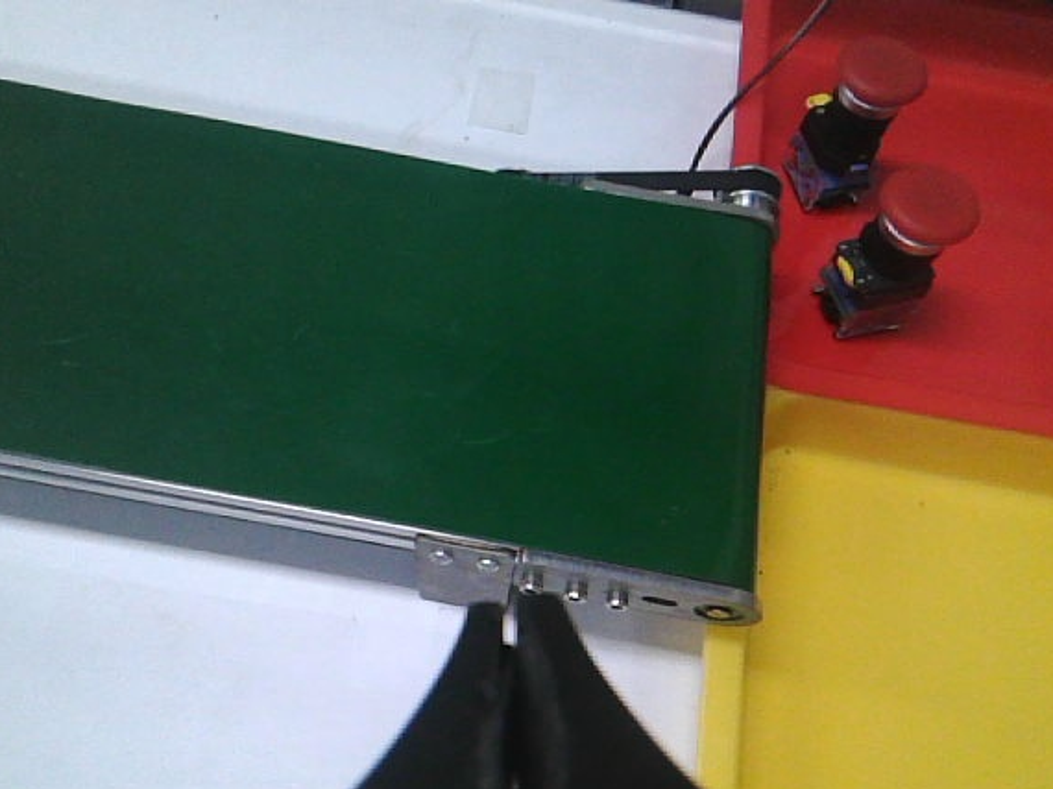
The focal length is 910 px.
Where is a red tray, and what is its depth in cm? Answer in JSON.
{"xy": [1000, 350], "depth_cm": 41.7}
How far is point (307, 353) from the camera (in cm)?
31.5
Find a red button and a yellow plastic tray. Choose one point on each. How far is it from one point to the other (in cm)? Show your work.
Red button: at (880, 69), depth ≈ 38.7 cm
Yellow plastic tray: at (906, 725), depth ≈ 34.1 cm
Gap across the image ≈ 26.1 cm
Depth gap = 38.7 − 34.1 = 4.6 cm
Total distance = √(gap across the image² + depth gap²) = √(26.1² + 4.6²) = 26.5 cm
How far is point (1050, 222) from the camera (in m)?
0.452
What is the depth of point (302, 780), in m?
0.321
